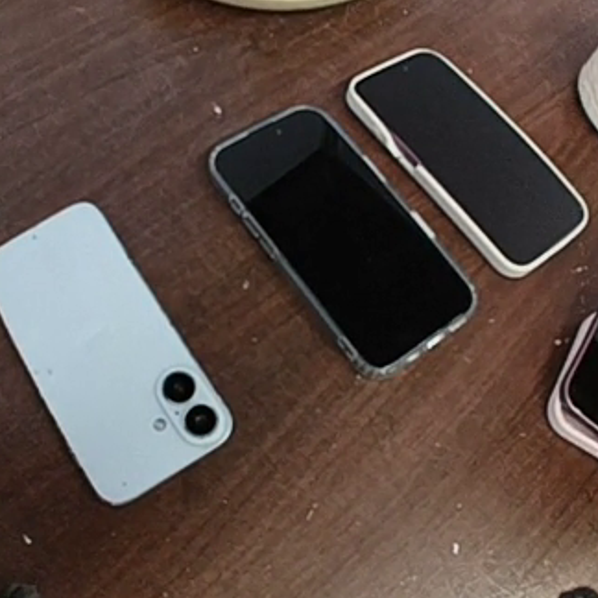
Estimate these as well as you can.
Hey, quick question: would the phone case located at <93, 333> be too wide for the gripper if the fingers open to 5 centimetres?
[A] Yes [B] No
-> A
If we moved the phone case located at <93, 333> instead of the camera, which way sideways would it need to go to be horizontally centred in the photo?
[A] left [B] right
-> B
